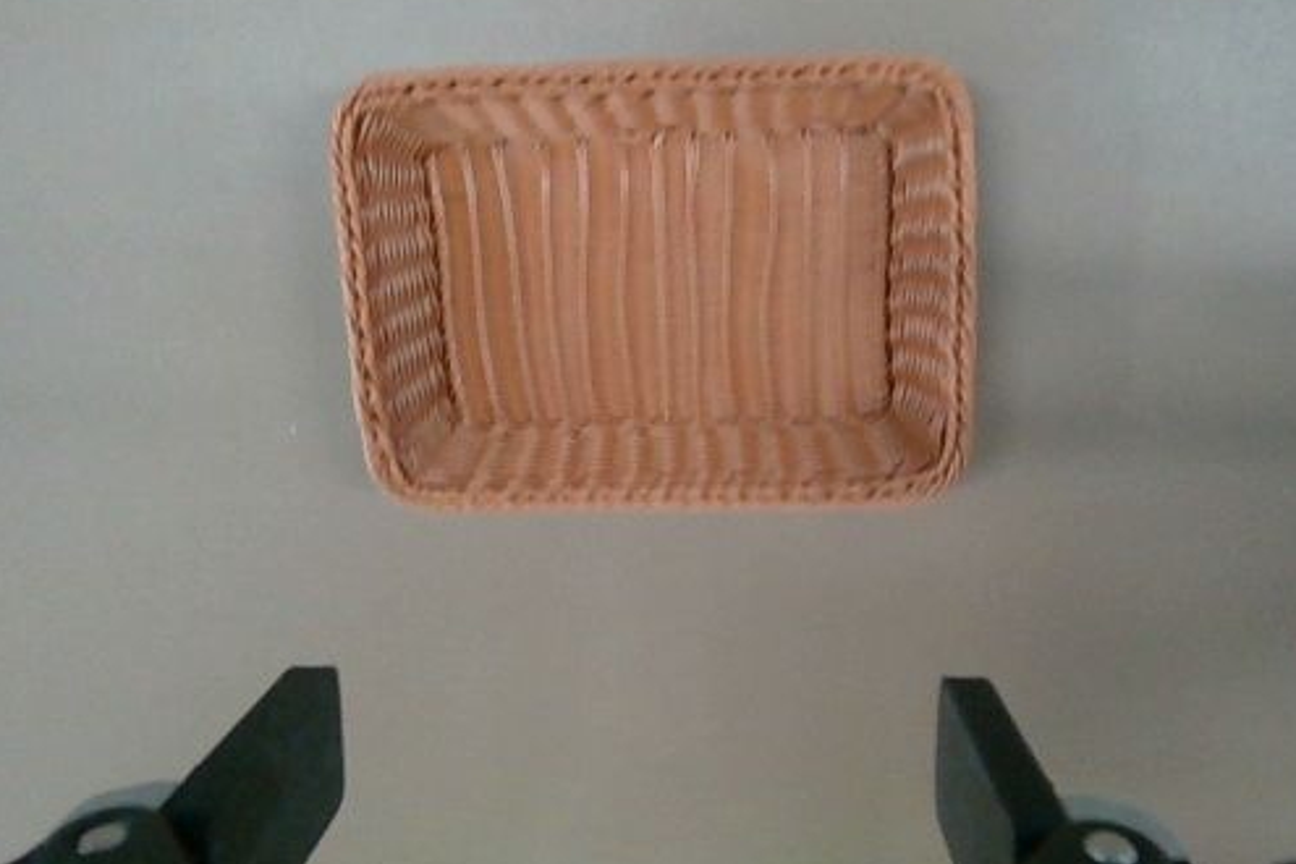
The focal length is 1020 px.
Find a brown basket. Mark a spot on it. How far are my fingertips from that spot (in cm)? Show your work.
Where the fingertips would meet: pixel (640, 732), depth ≈ 16.4 cm
Brown basket: pixel (640, 284), depth ≈ 61.3 cm
Ahead = object depth - fingertip depth = 61.3 - 16.4 = 44.9 cm
Right of the fingertips ≈ -2.9 cm
Down from the fingertips ≈ -10.1 cm
Straight-line distance = sqrt(ahead^2 + right^2 + down^2) = sqrt(44.9^2 + (-2.9)^2 + (-10.1)^2) = 46.1 cm
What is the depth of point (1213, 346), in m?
0.614
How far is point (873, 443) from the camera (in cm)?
60.3
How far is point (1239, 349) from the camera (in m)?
0.614
